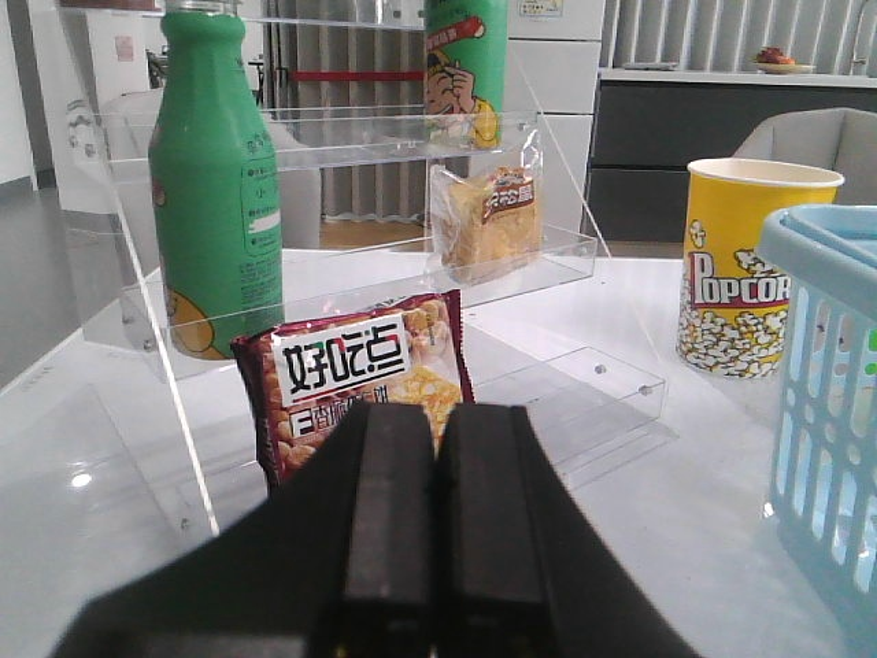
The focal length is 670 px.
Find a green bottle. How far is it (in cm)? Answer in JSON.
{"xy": [211, 178], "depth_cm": 34.1}
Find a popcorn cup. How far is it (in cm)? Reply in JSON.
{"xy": [747, 269], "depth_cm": 55.3}
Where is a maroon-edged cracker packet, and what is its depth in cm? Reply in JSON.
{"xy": [365, 377], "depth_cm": 37.1}
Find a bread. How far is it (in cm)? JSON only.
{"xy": [481, 217], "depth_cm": 47.7}
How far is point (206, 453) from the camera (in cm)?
46.9
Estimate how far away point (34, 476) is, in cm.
43.8
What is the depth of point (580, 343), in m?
0.665
